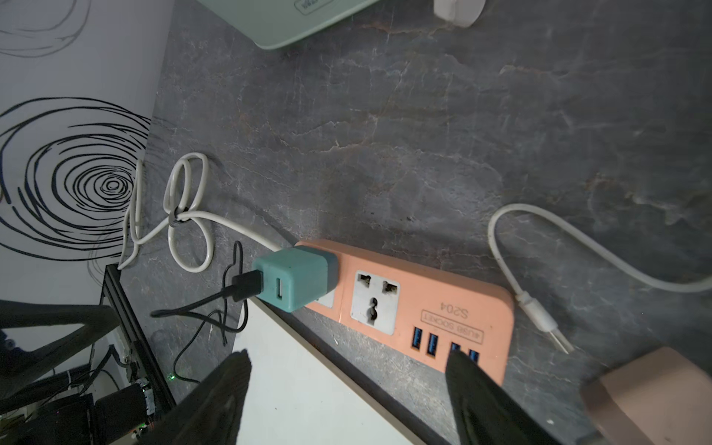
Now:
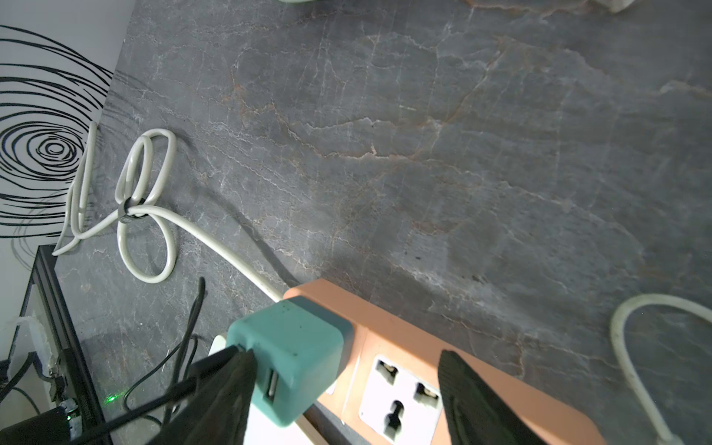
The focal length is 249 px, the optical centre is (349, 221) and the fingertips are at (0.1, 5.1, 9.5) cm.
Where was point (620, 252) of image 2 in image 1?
[489, 182]
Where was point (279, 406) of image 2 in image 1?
[285, 299]
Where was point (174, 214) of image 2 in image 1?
[209, 214]
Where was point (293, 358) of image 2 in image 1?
[289, 270]
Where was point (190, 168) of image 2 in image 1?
[215, 181]
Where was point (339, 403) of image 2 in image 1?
[337, 312]
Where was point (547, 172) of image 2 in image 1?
[443, 138]
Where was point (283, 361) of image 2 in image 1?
[284, 273]
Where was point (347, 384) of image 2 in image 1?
[340, 297]
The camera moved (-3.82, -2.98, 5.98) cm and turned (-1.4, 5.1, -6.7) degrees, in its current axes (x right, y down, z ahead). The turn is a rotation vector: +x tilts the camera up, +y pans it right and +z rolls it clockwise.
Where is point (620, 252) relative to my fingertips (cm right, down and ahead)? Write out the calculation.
Same point in image 1: (489, 182)
Lens distortion: small
Corrected for the turn = (489, 182) rotated by (1.4, -5.1, 6.7) degrees = (465, 192)
Disparity in x = 465 - 620 = -155 px
Pixels from centre = 465 - 349 = 116 px
Depth = (focal length * move right - pixels from centre * move ahead) / disparity = (249 * (-3.82) - 116 * 5.98) / (-155) = (-951.18 - 693.68) / (-155) = -1644.86 / (-155) = 10.6 cm
Right of the camera = (x - centre x) * depth / focal length = (620 - 349) * 10.6 / 249 = 11.5 cm
Down from the camera = (y - centre y) * depth / focal length = (252 - 221) * 10.6 / 249 = 1.3 cm
Offset = (right, down, depth) - fingertips = (11.5, 1.3, 10.6) - (0.1, 5.1, 9.5) = (11.4, -3.8, 1.1) cm
Would the fingertips close on that exact spot? no
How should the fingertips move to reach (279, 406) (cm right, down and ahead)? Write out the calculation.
Same point in image 1: (285, 299)
Lens distortion: small
Corrected for the turn = (285, 299) rotated by (1.4, -5.1, 6.7) degrees = (253, 285)
Disparity in y = 285 - 406 = -121 px
Pixels from centre = 285 - 221 = 64 px
Depth = (focal length * move down - pixels from centre * move ahead) / disparity = (249 * (-2.98) - 64 * 5.98) / (-121) = (-742.02 - 382.72) / (-121) = -1124.74 / (-121) = 9.3 cm
Right of the camera ~ -2.6 cm
Down from the camera ~ 6.4 cm
Offset = (right, down, depth) - fingertips = (-2.6, 6.4, 9.3) - (0.1, 5.1, 9.5) = (-2.7, 1.3, -0.2) cm
Would the fingertips close on that exact spot? maybe
